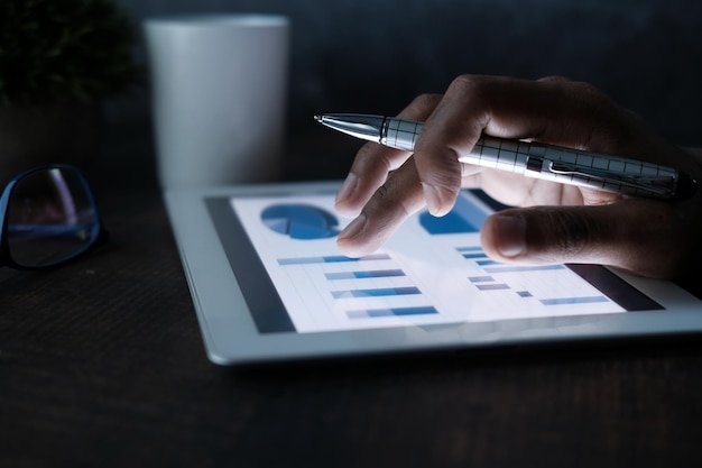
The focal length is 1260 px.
Any idea how far the pen clip at (618, 177) is from the tablet screen at (395, 272)?
[a] 9.1 cm
[b] 4.9 cm
[c] 17.0 cm
Answer: a
Any idea how far point (608, 184) is from the eyeglass lens at (49, 218)?
[a] 24.9 cm
[b] 13.3 cm
Answer: a
Any idea how far the silver pen at (533, 157) is from point (495, 332)?
[a] 7.9 cm
[b] 4.1 cm
Answer: a
